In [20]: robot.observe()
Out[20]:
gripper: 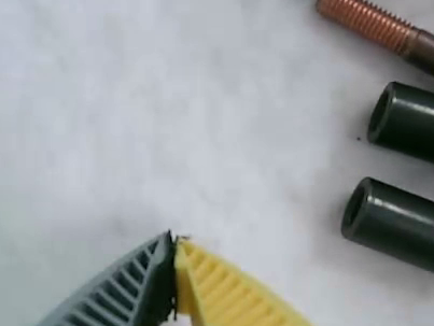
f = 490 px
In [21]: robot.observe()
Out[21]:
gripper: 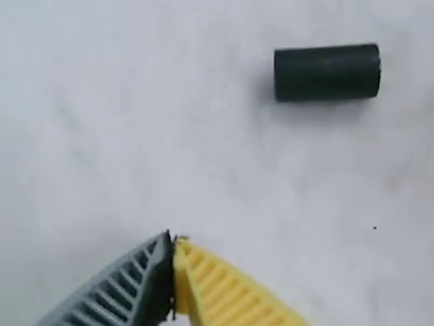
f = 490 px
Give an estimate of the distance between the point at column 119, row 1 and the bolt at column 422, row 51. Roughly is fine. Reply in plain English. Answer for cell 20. Straight-line distance, the point at column 119, row 1 to the bolt at column 422, row 51: 9cm.
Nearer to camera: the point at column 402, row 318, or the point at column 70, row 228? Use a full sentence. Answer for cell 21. Of the point at column 402, row 318 and the point at column 70, row 228, nearest the camera position is the point at column 402, row 318.
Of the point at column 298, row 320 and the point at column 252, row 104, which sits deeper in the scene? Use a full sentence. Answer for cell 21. Of the point at column 298, row 320 and the point at column 252, row 104, the more distant from the viewpoint is the point at column 252, row 104.
